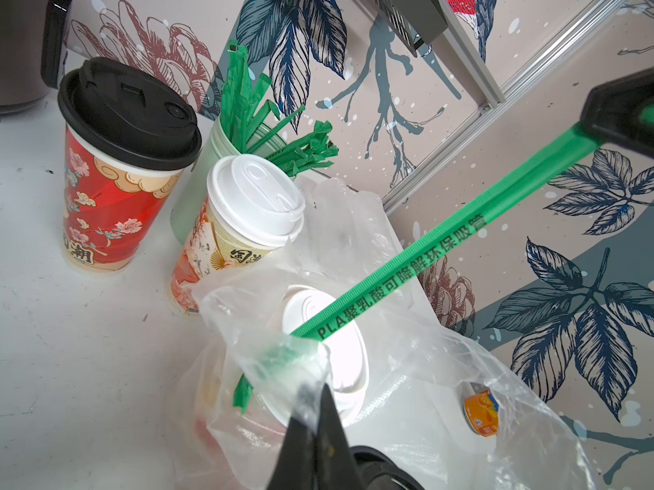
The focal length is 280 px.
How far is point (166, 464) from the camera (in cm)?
23.4
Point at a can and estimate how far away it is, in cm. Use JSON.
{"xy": [480, 415], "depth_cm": 49.3}
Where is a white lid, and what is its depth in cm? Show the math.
Location: (257, 199)
Endpoints: (215, 163), (298, 234)
Size in the image = √((298 - 215)² + (234 - 163)²) = 109 px
Real size ≈ 8.5 cm
Distance = focal length × real size / size in the image = 280 × 8.5 / 109 = 21.8 cm
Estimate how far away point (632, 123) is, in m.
0.103
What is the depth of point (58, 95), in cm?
17.0
